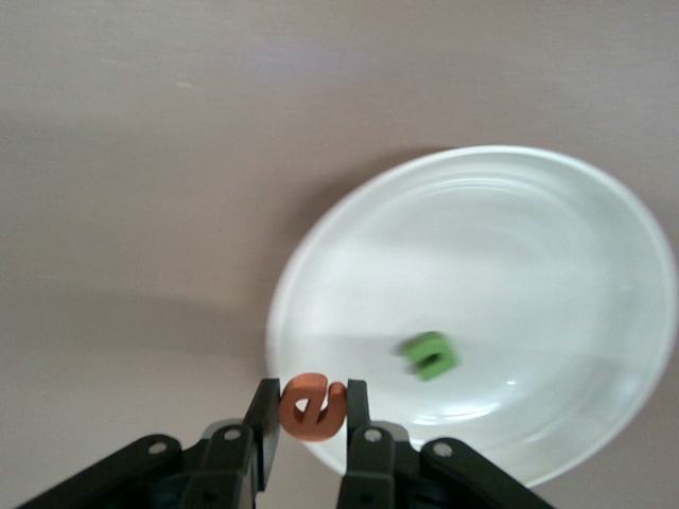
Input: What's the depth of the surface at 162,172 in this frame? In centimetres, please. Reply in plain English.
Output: Roughly 19.6 cm from the viewpoint.
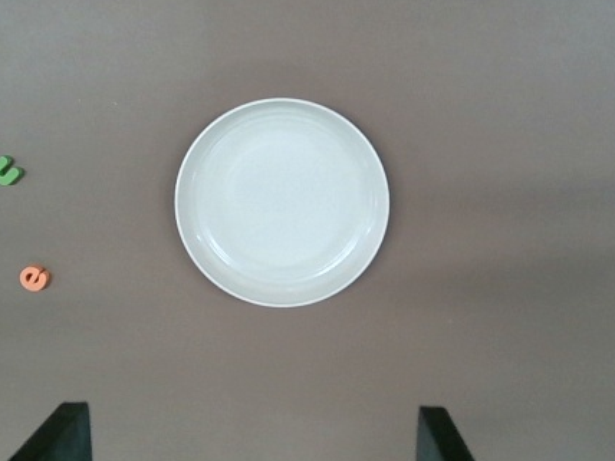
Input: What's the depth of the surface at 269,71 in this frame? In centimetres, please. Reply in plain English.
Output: Roughly 50.8 cm from the viewpoint.
